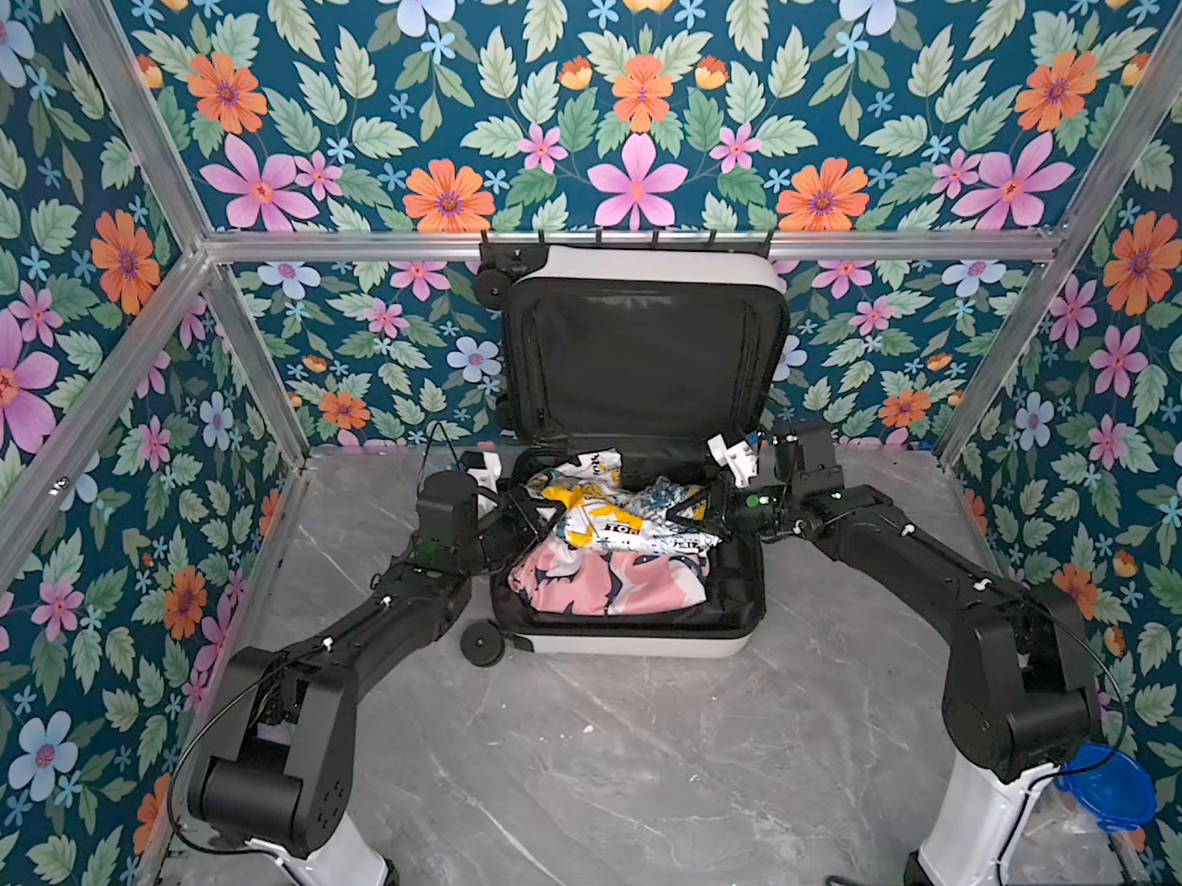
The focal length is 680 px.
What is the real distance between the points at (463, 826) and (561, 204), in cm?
80.9
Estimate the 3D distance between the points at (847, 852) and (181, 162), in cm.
119.1
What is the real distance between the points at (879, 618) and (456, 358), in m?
0.772
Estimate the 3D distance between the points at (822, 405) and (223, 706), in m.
1.027
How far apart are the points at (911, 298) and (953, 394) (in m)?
0.233
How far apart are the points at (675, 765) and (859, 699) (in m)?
0.274
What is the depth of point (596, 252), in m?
0.883
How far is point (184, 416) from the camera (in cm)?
94.8
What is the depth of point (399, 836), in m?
0.824
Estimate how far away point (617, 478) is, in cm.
108.3
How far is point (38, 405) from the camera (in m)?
0.701
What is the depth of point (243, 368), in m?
1.082
